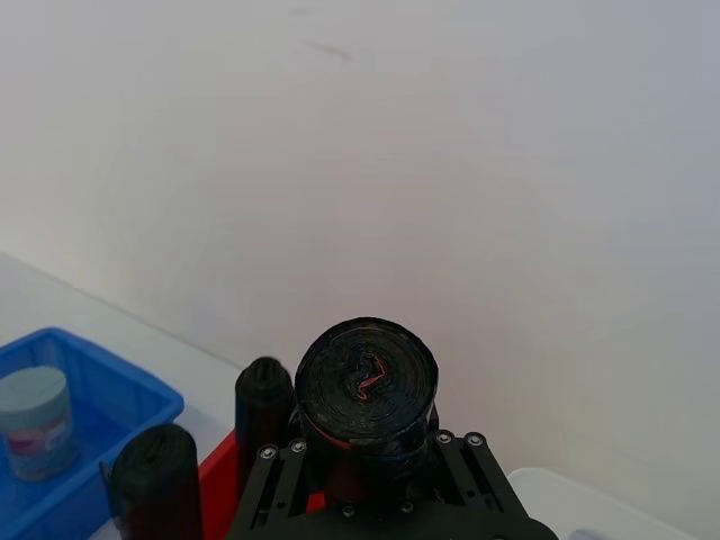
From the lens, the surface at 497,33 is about 28 cm away.
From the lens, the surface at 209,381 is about 50 cm away.
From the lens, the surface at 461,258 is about 35 cm away.
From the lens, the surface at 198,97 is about 41 cm away.
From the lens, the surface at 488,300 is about 36 cm away.
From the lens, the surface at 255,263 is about 45 cm away.
